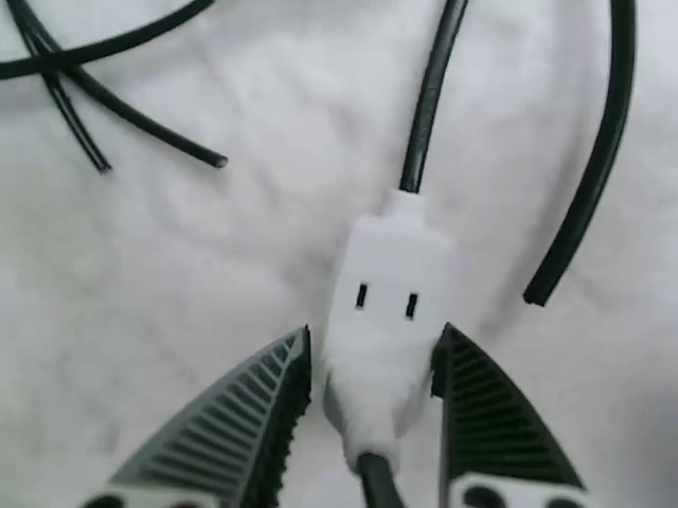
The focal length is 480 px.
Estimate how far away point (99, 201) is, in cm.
13.6
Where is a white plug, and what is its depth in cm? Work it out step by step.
Position in the image: (392, 304)
Endpoints: (369, 452), (410, 194)
Span in pixels = √((410 - 369)² + (452 - 194)²) = 261 px
True span ≈ 5.8 cm
Depth = focal length · true span / span in pixels = 480 · 5.8 / 261 = 10.7 cm
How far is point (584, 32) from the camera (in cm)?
11.7
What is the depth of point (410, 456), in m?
0.142
